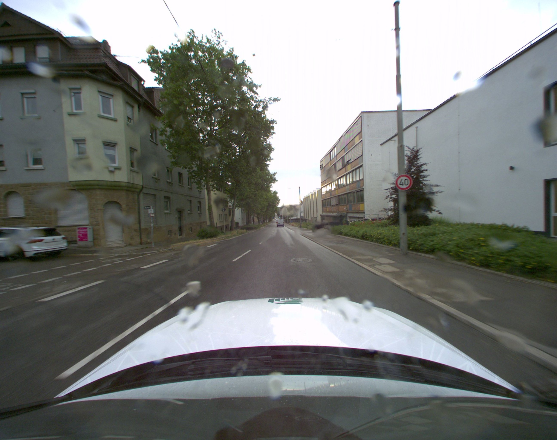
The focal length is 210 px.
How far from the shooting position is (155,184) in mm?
18816

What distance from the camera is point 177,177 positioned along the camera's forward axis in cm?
2386

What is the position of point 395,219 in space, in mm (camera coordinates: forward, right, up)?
(13675, 7404, -39)

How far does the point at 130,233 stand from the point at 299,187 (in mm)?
31106

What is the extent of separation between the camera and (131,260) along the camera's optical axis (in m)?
9.61

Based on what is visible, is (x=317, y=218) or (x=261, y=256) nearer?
(x=261, y=256)

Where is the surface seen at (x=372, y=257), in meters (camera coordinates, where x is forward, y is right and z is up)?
(7.44, 3.23, -1.37)

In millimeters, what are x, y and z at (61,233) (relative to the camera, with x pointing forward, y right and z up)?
(11430, -12119, -821)

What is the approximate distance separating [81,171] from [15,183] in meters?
4.84

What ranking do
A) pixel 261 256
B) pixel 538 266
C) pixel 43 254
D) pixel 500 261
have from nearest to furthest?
pixel 538 266 < pixel 500 261 < pixel 261 256 < pixel 43 254

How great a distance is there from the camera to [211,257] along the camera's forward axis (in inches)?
366

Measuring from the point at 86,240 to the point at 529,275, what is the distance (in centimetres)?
2030

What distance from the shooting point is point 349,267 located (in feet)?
21.2

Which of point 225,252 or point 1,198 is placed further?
point 1,198

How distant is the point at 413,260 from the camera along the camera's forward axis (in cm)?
688

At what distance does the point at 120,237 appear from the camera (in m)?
15.1

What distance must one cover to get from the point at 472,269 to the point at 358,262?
2.82 m

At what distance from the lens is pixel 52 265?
9242 millimetres

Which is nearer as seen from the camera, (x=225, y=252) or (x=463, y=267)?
(x=463, y=267)

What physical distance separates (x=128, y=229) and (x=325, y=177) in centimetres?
4323

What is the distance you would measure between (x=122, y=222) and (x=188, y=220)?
34.9 feet

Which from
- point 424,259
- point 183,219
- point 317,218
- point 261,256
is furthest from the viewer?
point 317,218

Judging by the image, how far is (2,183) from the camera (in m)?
13.8
